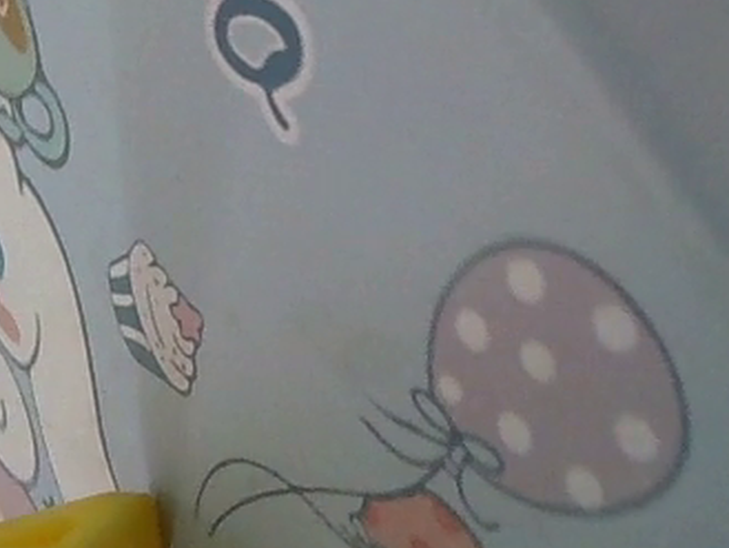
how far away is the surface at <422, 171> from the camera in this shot approx. 6.1 cm
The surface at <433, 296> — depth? approx. 6.3 cm
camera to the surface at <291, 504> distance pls approx. 8.1 cm
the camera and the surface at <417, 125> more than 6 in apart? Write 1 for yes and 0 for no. 0
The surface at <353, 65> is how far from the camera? approx. 6.2 cm
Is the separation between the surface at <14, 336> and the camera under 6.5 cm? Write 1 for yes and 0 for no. 0
